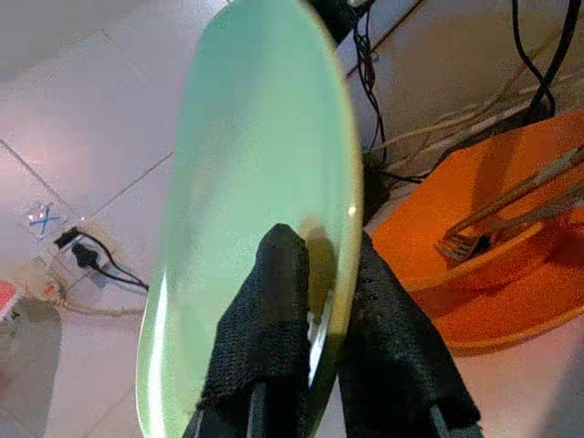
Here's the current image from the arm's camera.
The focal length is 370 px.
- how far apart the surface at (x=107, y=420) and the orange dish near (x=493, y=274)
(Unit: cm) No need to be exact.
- Roughly 64 centimetres
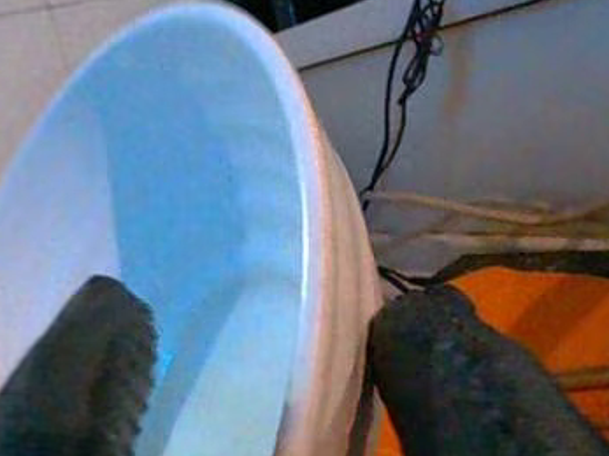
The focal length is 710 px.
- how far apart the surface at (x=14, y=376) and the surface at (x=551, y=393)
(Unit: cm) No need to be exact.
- Roughly 6 centimetres
